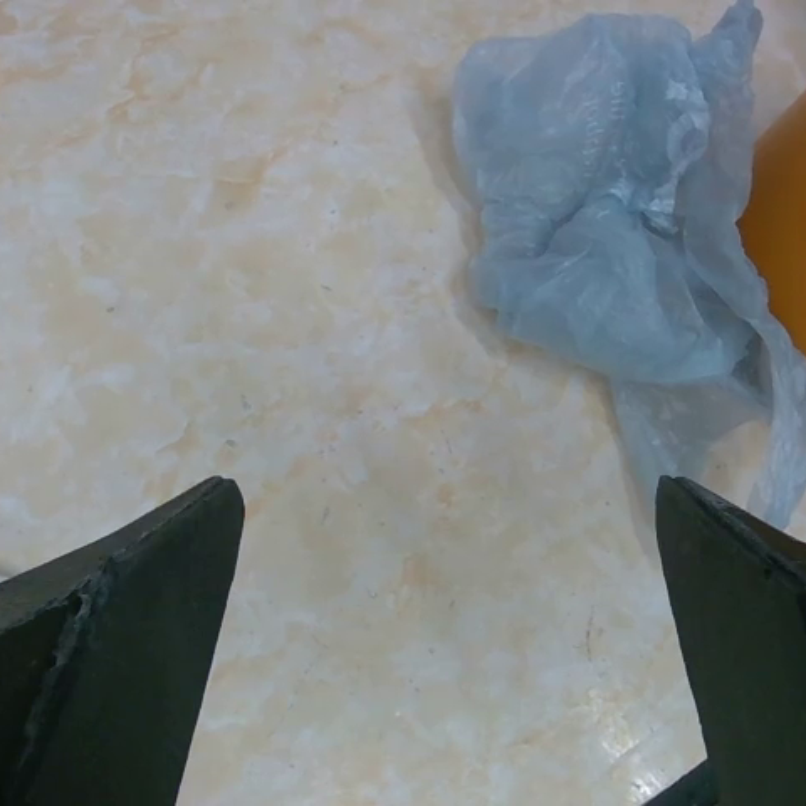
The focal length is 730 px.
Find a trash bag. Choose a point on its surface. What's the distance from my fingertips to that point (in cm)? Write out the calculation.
Where the fingertips would meet: pixel (446, 497), depth: about 14.9 cm
Trash bag: pixel (605, 104), depth: about 43.7 cm
Ahead = object depth - fingertip depth = 43.7 - 14.9 = 28.8 cm
Right of the fingertips: about 9.6 cm
Down from the fingertips: about -19.9 cm
Distance = sqrt(ahead^2 + right^2 + down^2) = sqrt(28.8^2 + 9.6^2 + (-19.9)^2) = 36.3 cm
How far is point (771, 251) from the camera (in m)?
0.455
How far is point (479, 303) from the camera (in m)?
0.483
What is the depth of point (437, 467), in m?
0.444
